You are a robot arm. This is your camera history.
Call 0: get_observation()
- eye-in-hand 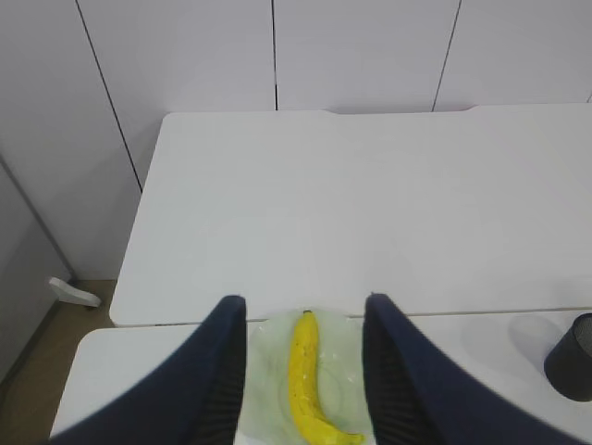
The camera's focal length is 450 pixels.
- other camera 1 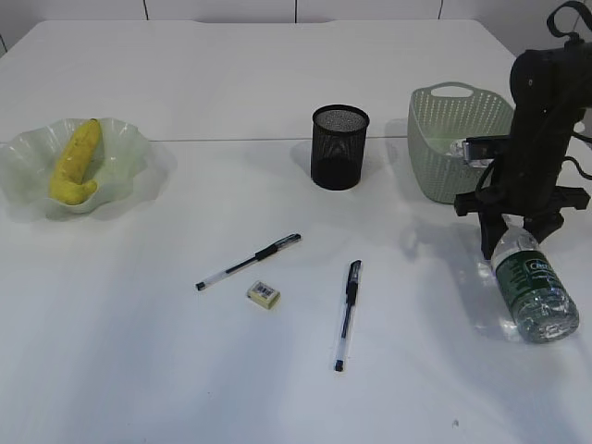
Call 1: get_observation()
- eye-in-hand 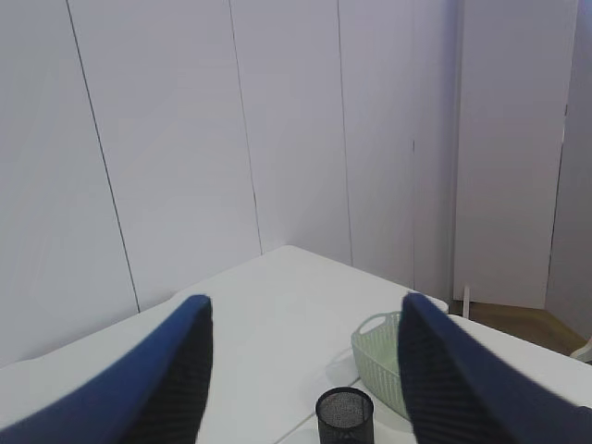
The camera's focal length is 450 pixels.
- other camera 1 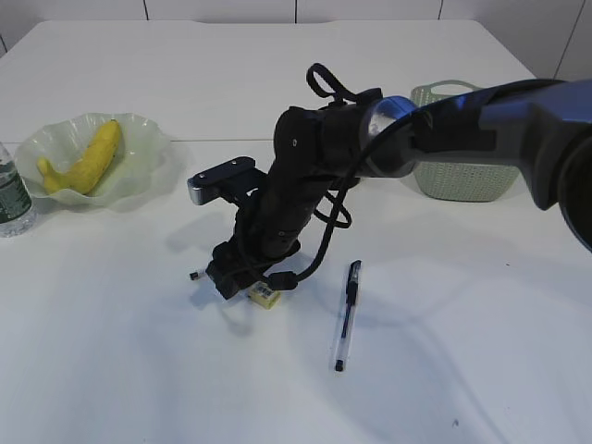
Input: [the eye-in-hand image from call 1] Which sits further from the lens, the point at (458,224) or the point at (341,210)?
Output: the point at (458,224)
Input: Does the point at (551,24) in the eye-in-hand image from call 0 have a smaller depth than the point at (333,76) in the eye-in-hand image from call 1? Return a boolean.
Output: true
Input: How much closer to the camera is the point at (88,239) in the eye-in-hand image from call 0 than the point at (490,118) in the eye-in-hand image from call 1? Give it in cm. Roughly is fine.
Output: 37 cm
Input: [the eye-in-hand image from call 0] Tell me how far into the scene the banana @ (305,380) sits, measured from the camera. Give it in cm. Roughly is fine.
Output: 63 cm
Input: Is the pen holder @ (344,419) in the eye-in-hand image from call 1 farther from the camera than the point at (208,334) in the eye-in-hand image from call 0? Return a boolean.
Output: true
